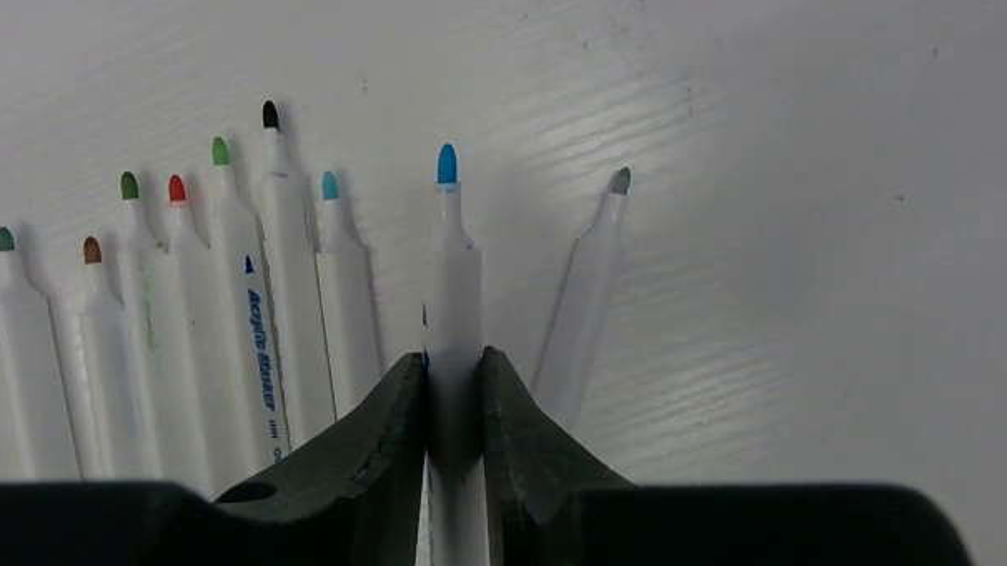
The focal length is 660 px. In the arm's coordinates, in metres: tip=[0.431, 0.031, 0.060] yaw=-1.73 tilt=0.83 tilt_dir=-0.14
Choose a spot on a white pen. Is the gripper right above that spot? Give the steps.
White pen: at (561, 378)
Going straight down, the gripper lands at: (454, 367)
Gap right in the image ≈ 0.027 m
Gap up in the image ≈ -0.009 m
Image right, in the arm's axes = (cos(yaw), sin(yaw)) = (cos(-1.73), sin(-1.73)) = (-0.159, -0.987)
Image up, in the arm's axes = (-sin(yaw), cos(yaw)) = (0.987, -0.159)
Move = gap right × image right + gap up × image up = 0.027 × (-0.159, -0.987) + (-0.009) × (0.987, -0.159) = (-0.013, -0.025) m
Target = tip + move = (0.431, 0.031) + (-0.013, -0.025) = (0.418, 0.006) m
Length of the move = √((-0.013)² + (-0.025)²) = 0.028 m
Lined up (within 0.02 m)? 0.028 ≥ 0.02, so no
